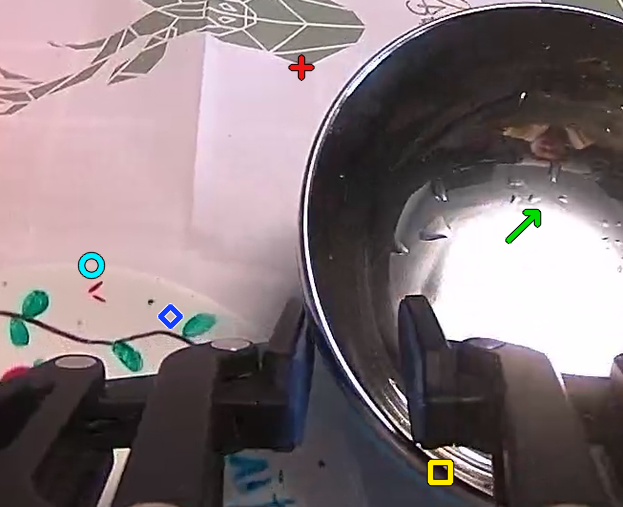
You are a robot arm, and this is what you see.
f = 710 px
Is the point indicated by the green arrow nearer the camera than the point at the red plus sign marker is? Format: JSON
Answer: {"estimate": true}
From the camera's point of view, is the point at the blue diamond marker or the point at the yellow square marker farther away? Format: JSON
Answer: {"estimate": "point at the blue diamond marker"}
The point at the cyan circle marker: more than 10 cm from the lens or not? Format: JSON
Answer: {"estimate": true}
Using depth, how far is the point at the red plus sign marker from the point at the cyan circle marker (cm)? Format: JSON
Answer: {"estimate_cm": 11.4}
